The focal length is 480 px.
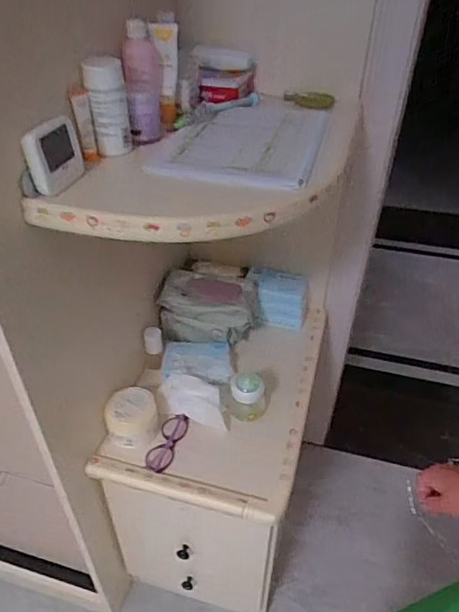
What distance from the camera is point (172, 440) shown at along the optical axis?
88.0 centimetres

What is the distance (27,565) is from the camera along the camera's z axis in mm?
1122

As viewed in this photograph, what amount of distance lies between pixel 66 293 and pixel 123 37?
530 millimetres

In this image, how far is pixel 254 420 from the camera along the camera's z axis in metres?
0.93

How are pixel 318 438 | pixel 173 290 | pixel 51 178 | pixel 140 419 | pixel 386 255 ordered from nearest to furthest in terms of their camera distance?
pixel 51 178, pixel 140 419, pixel 173 290, pixel 318 438, pixel 386 255

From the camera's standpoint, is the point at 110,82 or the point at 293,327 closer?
the point at 110,82

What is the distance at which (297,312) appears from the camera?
1.11 m

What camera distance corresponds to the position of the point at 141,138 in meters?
0.70

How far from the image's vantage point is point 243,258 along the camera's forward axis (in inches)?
43.86

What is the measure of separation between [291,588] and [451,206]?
196.0 cm

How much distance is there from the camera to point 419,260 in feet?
7.23

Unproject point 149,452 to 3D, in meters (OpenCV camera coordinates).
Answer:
(-0.141, 0.260, 0.855)

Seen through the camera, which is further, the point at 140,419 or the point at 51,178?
the point at 140,419

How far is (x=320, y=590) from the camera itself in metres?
1.16

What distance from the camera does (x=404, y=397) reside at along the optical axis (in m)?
1.65

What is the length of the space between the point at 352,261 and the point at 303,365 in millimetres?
302

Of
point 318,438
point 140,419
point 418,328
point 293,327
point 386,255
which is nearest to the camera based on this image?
point 140,419

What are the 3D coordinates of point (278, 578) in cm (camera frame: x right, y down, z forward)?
(12.1, 66.6, 117.8)

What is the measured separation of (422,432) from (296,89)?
45.38 inches

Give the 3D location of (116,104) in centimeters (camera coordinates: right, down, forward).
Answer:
(-15.0, -26.6, 63.7)

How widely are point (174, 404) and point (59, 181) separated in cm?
48.1

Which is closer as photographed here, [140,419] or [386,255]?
[140,419]

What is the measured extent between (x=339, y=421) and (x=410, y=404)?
0.26 metres
